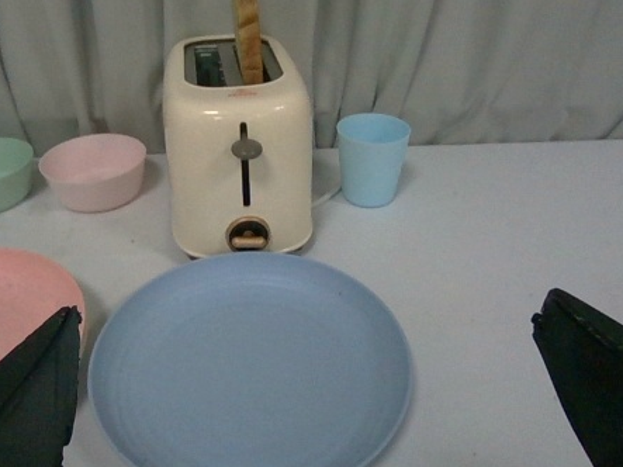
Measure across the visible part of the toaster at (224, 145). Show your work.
True span ≈ 12.4 cm
Endpoints: (167, 149), (312, 139)
Apparent span = sqrt((312 - 167)^2 + (149 - 139)^2) = 145 px
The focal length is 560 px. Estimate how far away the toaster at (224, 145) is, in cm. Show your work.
Distance from the camera = focal length * true span / apparent span = 560 * 12.4 / 145 = 47.9 cm
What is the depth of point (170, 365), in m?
0.41
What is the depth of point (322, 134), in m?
0.70
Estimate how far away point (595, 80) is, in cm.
66.9
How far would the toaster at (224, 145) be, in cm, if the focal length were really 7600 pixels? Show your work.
Distance from the camera = focal length * true span / apparent span = 7600 * 12.4 / 145 = 649.9 cm
